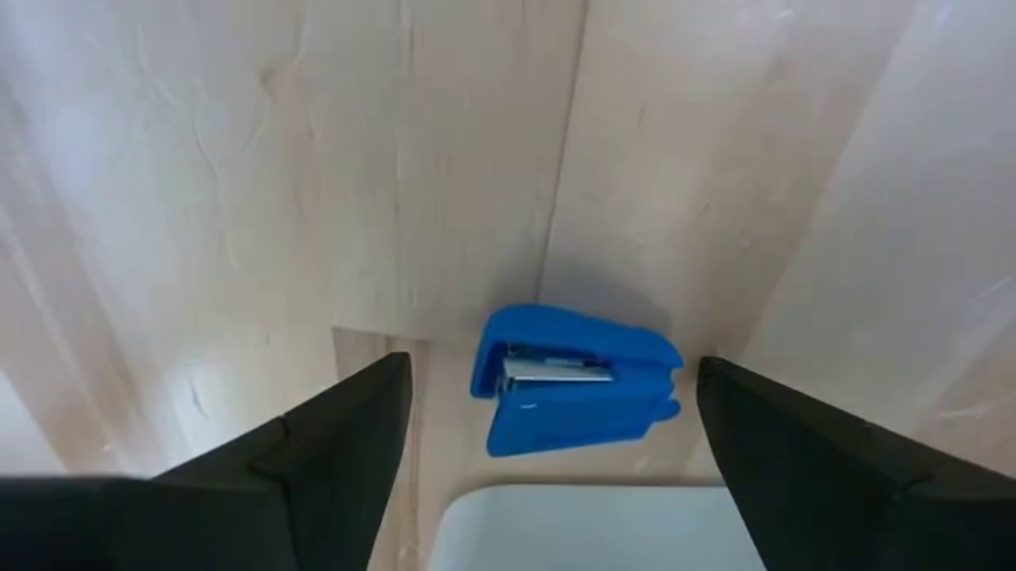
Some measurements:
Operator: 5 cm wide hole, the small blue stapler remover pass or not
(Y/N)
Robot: Y.
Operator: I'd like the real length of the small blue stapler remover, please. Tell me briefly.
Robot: The length of the small blue stapler remover is about 3.9 cm.
